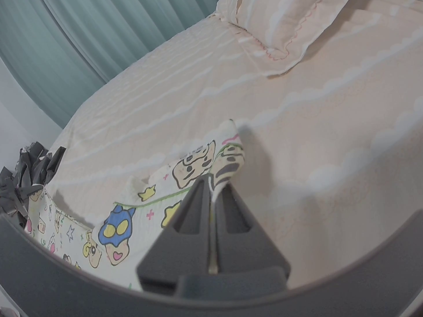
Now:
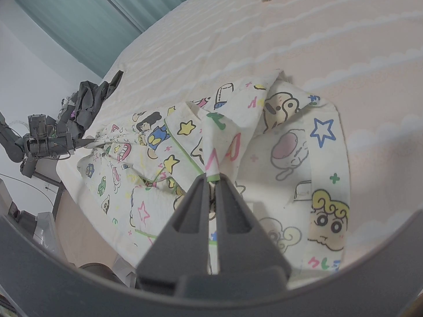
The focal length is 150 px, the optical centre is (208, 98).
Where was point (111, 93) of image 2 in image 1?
[49, 178]
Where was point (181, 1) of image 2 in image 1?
[147, 51]
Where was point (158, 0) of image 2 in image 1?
[124, 48]
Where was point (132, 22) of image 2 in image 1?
[95, 70]
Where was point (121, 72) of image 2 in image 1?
[63, 149]
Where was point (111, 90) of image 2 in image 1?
[49, 174]
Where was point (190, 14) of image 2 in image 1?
[149, 76]
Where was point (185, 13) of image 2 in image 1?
[144, 71]
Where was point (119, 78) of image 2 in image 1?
[59, 156]
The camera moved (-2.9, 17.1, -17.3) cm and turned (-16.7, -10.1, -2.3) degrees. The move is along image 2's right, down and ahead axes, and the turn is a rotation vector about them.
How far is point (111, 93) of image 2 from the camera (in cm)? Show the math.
In image 1: (49, 178)
Lens distortion: too large to triangulate
Depth by eye ≈ 67.5 cm
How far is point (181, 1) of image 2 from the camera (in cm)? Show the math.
In image 1: (147, 51)
Lens distortion: too large to triangulate
Depth by eye ≈ 139.3 cm
